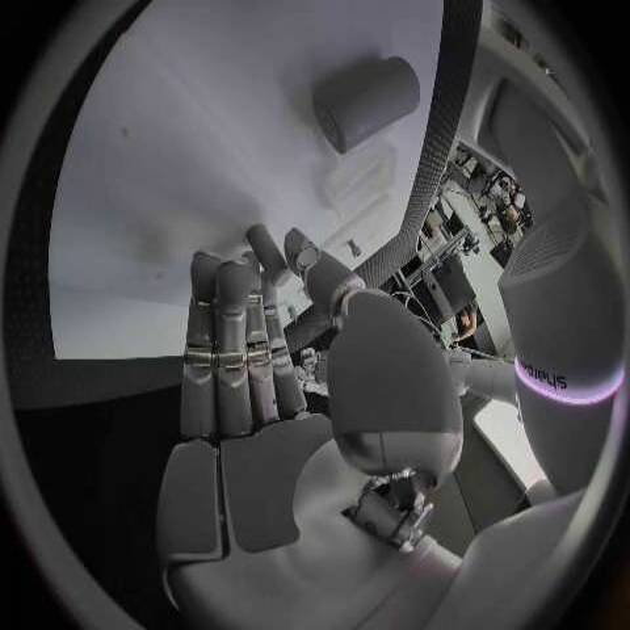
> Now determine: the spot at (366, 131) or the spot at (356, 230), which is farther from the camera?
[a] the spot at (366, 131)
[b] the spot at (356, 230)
[b]
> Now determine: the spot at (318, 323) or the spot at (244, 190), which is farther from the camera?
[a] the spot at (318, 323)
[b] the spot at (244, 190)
[a]
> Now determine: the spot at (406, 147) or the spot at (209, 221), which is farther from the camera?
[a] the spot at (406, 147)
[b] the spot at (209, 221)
[a]
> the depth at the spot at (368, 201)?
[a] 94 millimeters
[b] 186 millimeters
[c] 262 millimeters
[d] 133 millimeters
[b]
